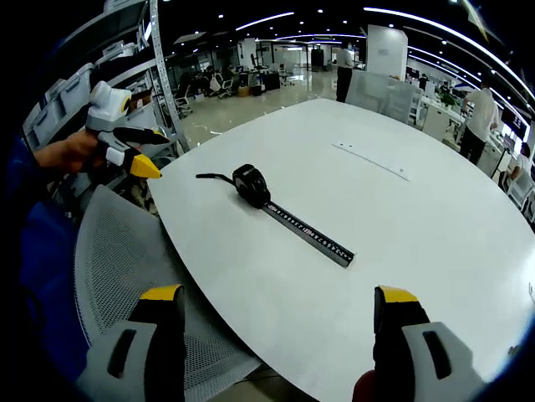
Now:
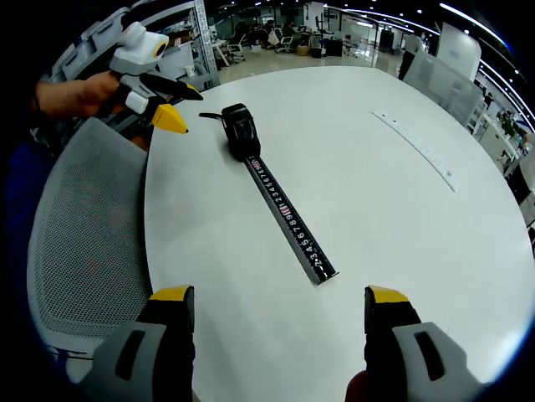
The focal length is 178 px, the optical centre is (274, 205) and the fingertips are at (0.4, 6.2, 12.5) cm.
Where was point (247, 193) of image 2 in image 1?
[275, 230]
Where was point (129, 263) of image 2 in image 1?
[192, 312]
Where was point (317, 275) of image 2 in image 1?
[345, 260]
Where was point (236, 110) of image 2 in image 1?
[247, 171]
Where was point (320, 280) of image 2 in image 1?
[348, 262]
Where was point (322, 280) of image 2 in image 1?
[349, 262]
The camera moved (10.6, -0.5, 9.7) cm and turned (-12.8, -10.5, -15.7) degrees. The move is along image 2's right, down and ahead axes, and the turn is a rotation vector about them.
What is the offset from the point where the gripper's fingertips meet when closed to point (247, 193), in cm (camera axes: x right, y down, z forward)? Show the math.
In image 1: (275, 230)
Lens distortion: small
With the camera's turn undone = (275, 230) rotated by (12.8, 10.5, 15.7) degrees = (306, 194)
Parallax in x = 306 - 247 = 59 px
Pixels from centre = 306 - 274 = 32 px
Depth = (focal length * move right - pixels from centre * move ahead) / parallax = (178 * 10.6 - 32 * 9.7) / 59 = (1886.8 - 310.4) / 59 = 1576.4 / 59 = 26.7 cm
Right of the camera = (x - centre x) * depth / focal length = (247 - 274) * 26.7 / 178 = -4.0 cm
Down from the camera = (y - centre y) * depth / focal length = (193 - 205) * 26.7 / 178 = -1.8 cm
Offset = (right, down, depth) - fingertips = (-4.0, -1.8, 26.7) - (0.4, 6.2, 12.5) = (-4.4, -8.0, 14.2) cm
Is that point where the fingertips would close? no
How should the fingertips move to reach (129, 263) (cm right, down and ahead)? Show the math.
In image 1: (192, 312)
Lens distortion: too large to triangulate
Depth: about 20.8 cm
Right of the camera: about -23.9 cm
Down from the camera: about 9.5 cm
Offset = (right, down, depth) - fingertips = (-23.9, 9.5, 20.8) - (0.4, 6.2, 12.5) = (-24.3, 3.3, 8.3) cm
Is that point where the fingertips would close? no
